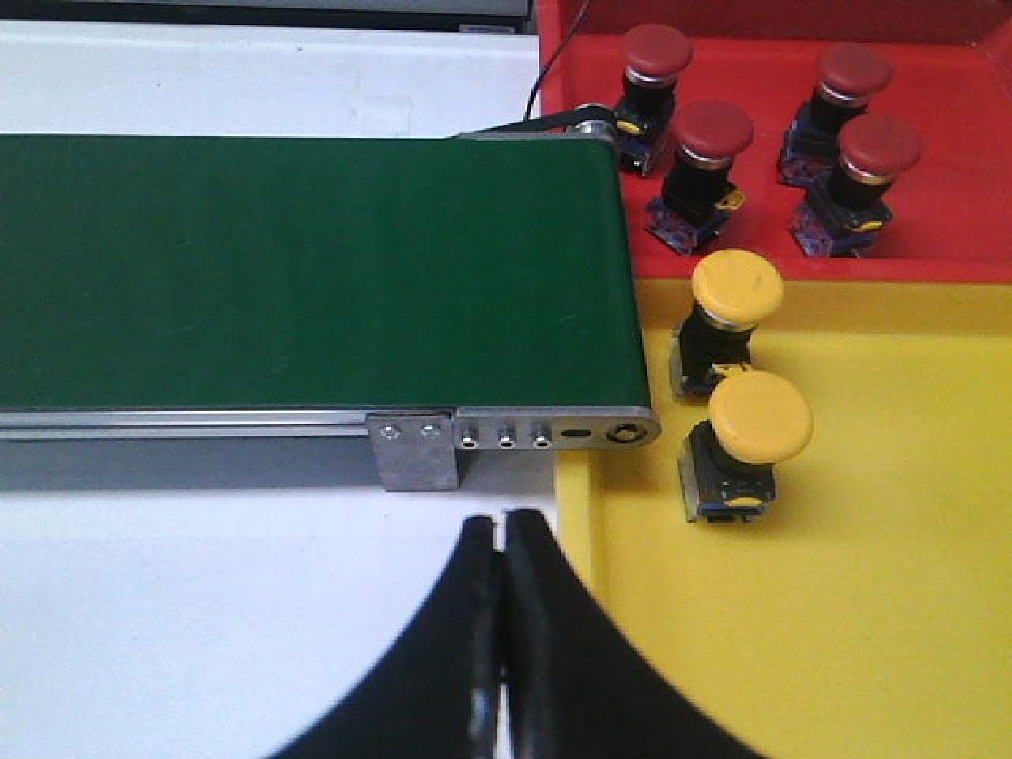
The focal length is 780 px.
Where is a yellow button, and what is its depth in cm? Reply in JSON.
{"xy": [761, 418], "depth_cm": 28.7}
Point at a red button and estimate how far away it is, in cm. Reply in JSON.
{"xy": [658, 51], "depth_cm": 40.6}
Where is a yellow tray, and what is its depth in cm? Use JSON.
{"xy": [838, 625], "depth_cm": 32.2}
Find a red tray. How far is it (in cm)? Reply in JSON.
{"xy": [946, 48], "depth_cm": 53.5}
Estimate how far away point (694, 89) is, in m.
0.51
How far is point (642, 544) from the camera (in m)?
0.34
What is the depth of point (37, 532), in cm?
34.0
